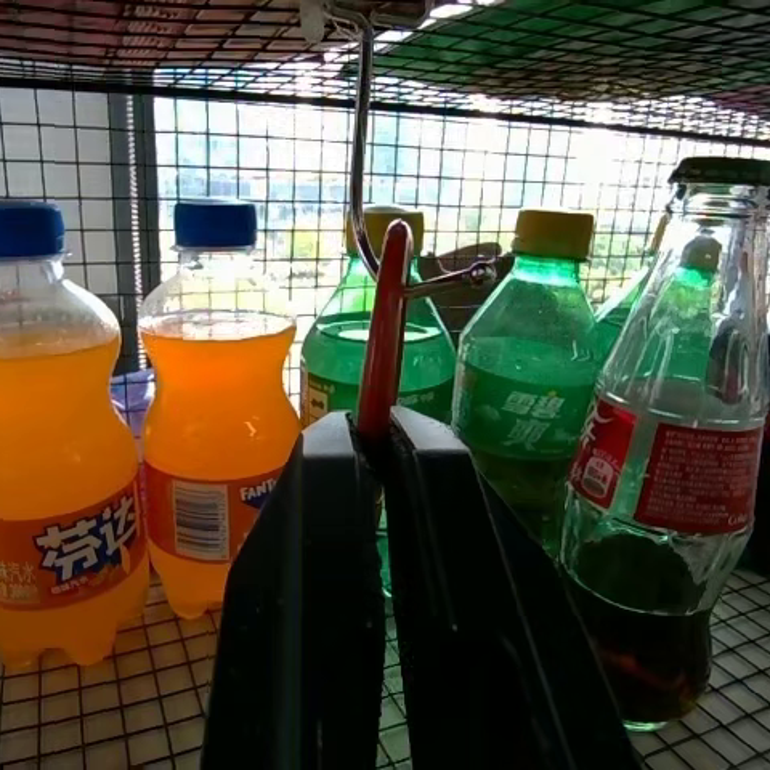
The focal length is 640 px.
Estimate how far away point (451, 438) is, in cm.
8.0
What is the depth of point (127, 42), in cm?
20.4
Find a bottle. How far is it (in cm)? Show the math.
Pixel: (42, 466)
Edges: (7, 201), (66, 652)
Apparent size = sqrt((66 - 7)**2 + (652 - 201)**2) = 455 px
Real size ~ 15.4 cm
Distance from the camera = focal length * real size / apparent size = 640 * 15.4 / 455 = 21.7 cm
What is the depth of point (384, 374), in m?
0.088
